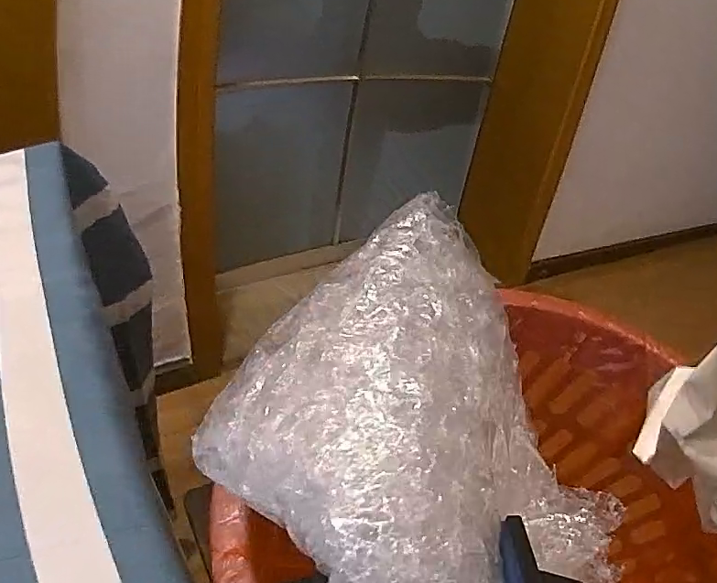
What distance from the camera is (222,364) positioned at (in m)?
1.271

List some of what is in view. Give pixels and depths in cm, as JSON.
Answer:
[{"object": "blue striped table", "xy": [50, 441], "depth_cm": 18.4}, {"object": "red-lined bin", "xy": [627, 386], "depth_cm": 29.5}]

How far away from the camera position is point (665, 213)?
1.994m

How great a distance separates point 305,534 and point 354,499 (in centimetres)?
1.2

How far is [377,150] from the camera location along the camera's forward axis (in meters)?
1.515

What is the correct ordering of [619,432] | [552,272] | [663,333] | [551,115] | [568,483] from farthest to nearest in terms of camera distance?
[552,272] → [663,333] → [551,115] → [568,483] → [619,432]

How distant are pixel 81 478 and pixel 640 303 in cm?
187.4

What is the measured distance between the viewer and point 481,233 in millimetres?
1723

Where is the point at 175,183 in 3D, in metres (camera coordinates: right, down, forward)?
(-0.322, -0.197, 0.948)

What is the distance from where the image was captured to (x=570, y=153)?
4.893ft

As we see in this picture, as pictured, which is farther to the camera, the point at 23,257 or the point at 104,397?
the point at 23,257

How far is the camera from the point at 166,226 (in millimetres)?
985

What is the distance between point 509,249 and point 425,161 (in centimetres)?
36.1

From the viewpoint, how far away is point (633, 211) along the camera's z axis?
1.844 m

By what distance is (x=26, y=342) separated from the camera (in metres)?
0.224

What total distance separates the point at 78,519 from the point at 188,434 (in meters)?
1.011

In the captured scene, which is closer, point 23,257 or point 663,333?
point 23,257

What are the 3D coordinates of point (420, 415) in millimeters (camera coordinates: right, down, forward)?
(12, 23, 105)
